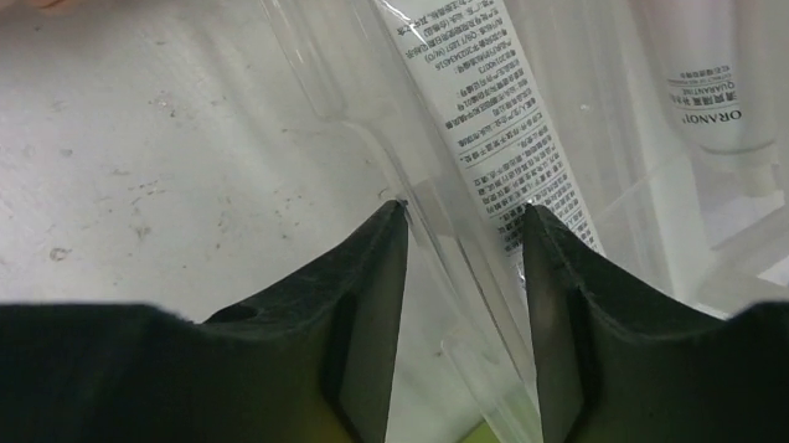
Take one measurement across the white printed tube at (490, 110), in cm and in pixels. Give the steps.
Real span: about 2.8 cm
Edge pixels: (441, 131), (538, 91)
Span in the image = sqrt((538 - 441)^2 + (131 - 91)^2) = 105 px
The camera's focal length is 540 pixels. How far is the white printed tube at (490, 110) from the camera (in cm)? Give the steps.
Distance from the camera = focal length * real span / span in the image = 540 * 2.8 / 105 = 14.4 cm
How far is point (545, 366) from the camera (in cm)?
10.5
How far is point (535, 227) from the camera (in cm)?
12.6
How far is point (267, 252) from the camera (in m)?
0.286
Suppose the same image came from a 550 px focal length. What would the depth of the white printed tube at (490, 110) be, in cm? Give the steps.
Distance from the camera = focal length * real span / span in the image = 550 * 2.8 / 105 = 14.7 cm
